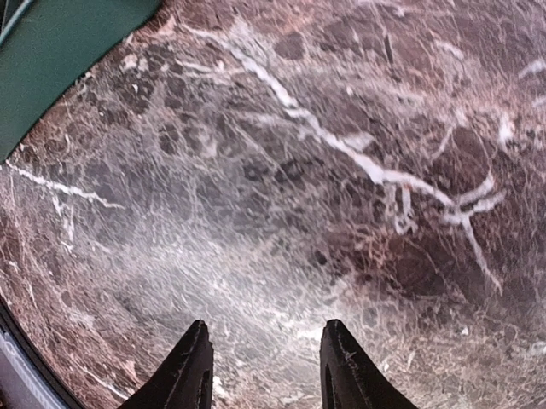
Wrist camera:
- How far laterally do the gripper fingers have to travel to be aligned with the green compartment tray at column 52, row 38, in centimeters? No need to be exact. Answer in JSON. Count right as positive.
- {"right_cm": -12}
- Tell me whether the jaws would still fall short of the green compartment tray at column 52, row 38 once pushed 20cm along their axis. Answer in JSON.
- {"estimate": false}
